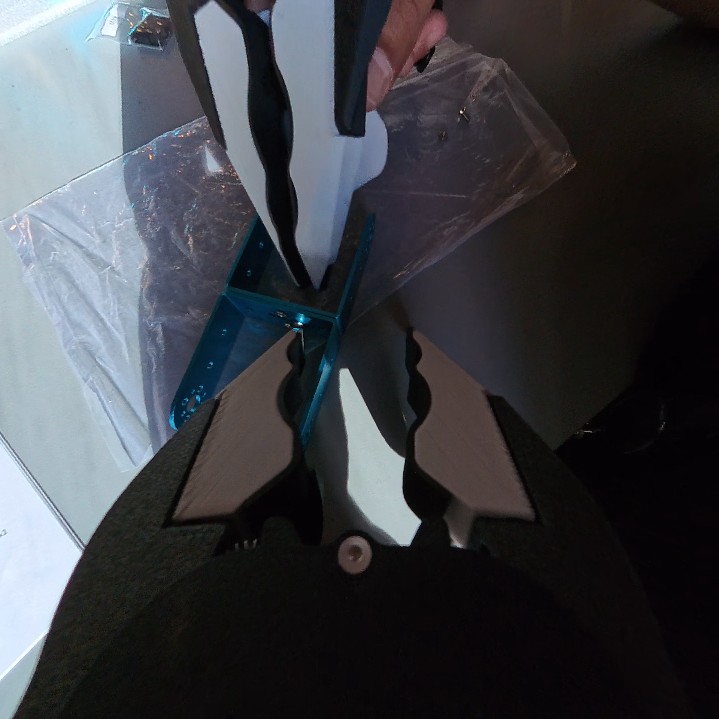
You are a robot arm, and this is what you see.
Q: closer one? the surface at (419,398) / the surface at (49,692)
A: Looks like the surface at (49,692).
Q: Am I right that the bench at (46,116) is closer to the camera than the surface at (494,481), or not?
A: No.
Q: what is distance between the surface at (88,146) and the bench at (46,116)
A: Roughly 0.043 m.
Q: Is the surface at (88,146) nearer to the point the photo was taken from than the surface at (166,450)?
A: No.
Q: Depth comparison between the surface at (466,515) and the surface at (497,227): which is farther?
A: The farther one is the surface at (497,227).
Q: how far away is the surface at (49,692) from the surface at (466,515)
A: Straight line: 0.069 m.
